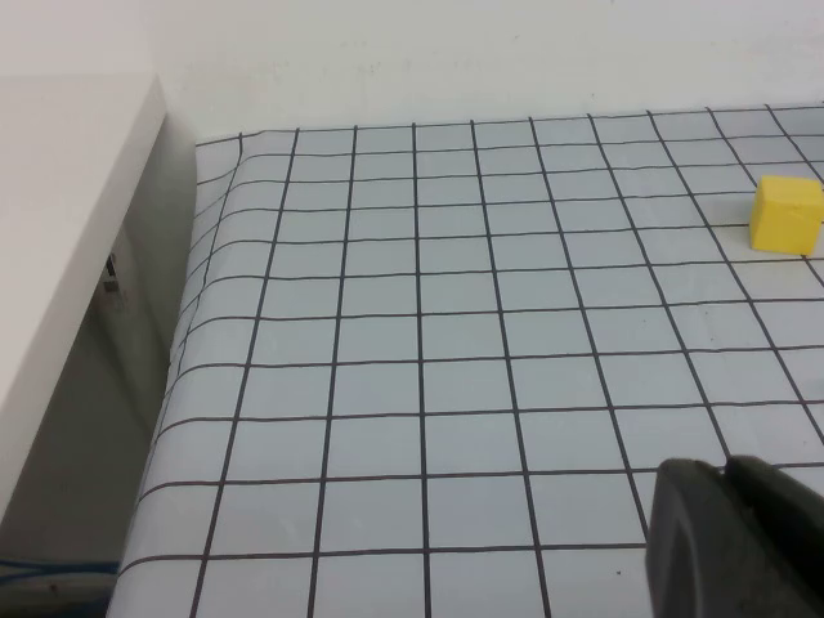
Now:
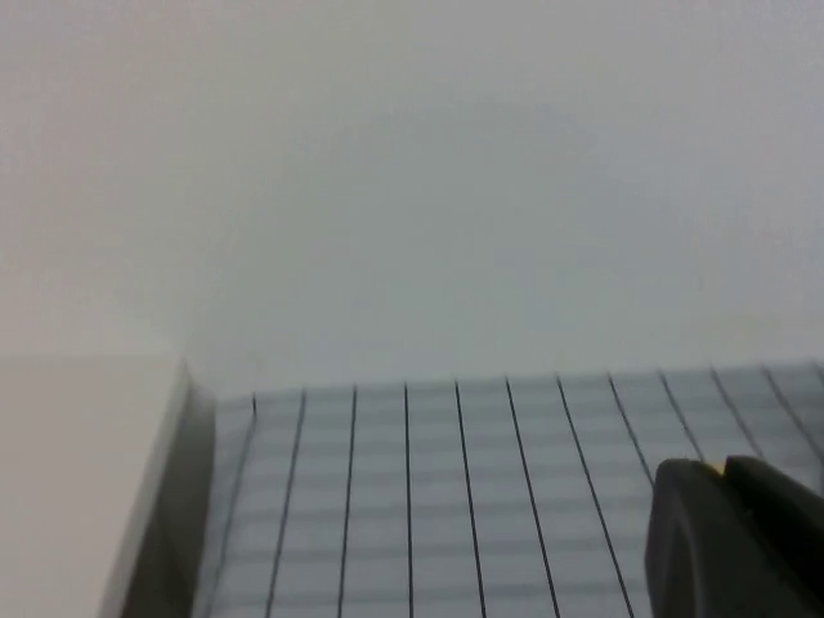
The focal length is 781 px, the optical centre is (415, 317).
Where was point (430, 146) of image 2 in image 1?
out of view
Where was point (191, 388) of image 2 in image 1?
[167, 119]
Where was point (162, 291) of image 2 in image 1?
out of view
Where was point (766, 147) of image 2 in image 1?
out of view
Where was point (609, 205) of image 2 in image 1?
out of view
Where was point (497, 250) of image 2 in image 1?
out of view
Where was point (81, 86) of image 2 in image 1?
out of view
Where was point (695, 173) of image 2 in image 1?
out of view
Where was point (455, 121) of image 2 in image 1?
out of view
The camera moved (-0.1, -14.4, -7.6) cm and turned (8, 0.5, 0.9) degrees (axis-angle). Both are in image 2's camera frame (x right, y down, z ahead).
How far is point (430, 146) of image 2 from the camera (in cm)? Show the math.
Match in image 1: out of view, so can't triangulate
Depth: about 66.5 cm
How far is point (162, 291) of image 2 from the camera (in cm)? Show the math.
Match in image 1: out of view, so can't triangulate
Depth: about 73.4 cm
